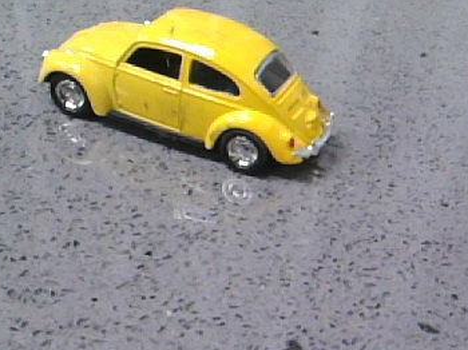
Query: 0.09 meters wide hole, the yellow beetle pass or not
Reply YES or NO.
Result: YES
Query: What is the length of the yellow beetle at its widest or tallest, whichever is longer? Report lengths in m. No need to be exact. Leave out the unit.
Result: 0.10
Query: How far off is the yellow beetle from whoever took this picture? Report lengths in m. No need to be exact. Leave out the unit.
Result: 0.23
